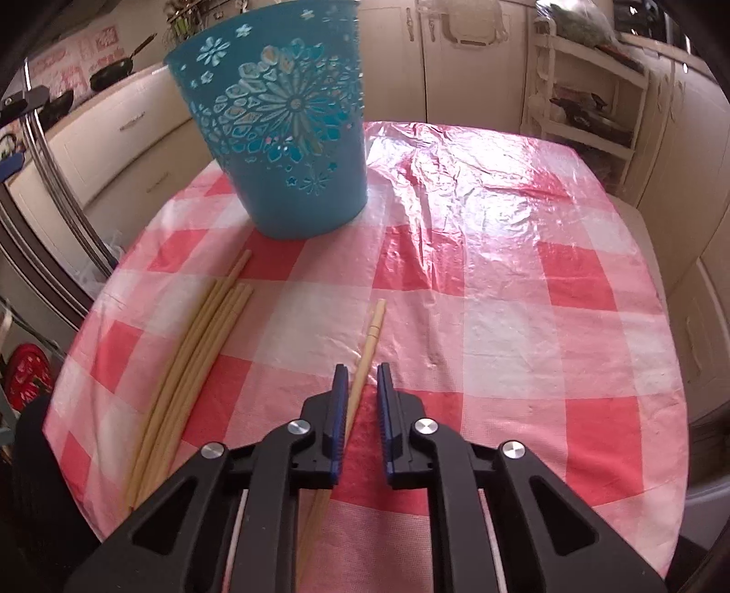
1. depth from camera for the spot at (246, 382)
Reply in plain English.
13.6 cm from the camera.
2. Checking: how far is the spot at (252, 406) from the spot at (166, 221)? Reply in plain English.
I get 25.7 cm.
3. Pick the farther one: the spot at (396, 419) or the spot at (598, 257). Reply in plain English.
It would be the spot at (598, 257).
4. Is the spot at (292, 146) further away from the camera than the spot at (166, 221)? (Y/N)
N
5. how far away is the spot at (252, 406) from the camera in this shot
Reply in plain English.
It's 12.7 cm away.
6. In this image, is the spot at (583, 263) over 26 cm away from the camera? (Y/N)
N
